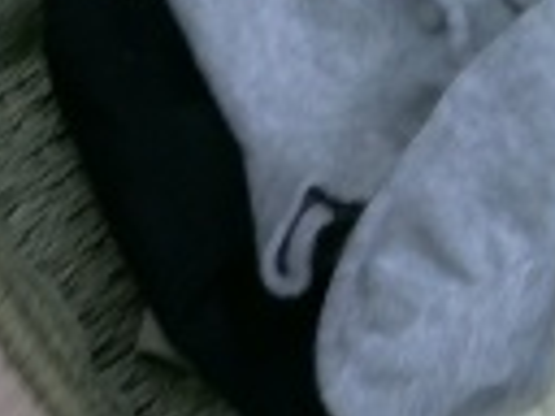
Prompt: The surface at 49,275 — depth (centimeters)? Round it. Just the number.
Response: 25

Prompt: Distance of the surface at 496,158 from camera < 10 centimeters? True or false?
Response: False.

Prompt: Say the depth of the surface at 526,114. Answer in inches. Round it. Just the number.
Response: 8

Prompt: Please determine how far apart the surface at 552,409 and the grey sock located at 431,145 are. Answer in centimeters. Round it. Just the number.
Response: 8

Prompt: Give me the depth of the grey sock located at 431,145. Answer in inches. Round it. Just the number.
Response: 8

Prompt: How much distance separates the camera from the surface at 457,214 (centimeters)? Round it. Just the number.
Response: 20

